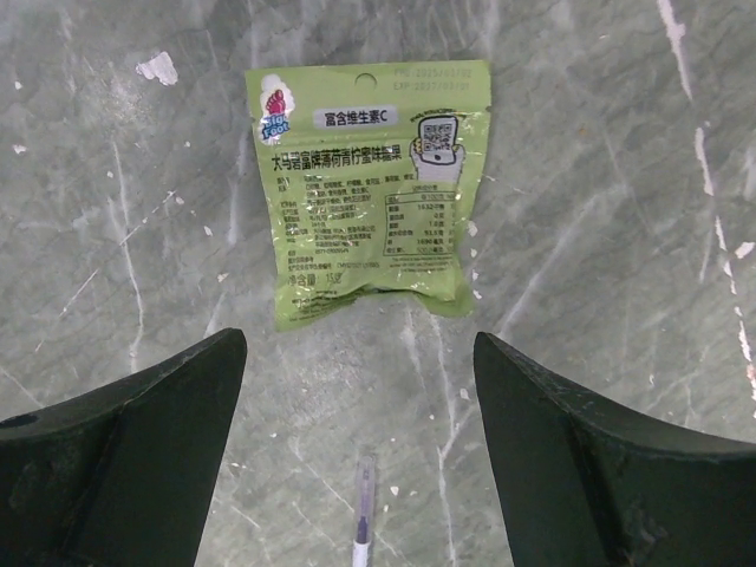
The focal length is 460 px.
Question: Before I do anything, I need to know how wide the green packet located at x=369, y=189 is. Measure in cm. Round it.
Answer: 8 centimetres.

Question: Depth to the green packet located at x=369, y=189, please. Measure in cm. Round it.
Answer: 18 centimetres.

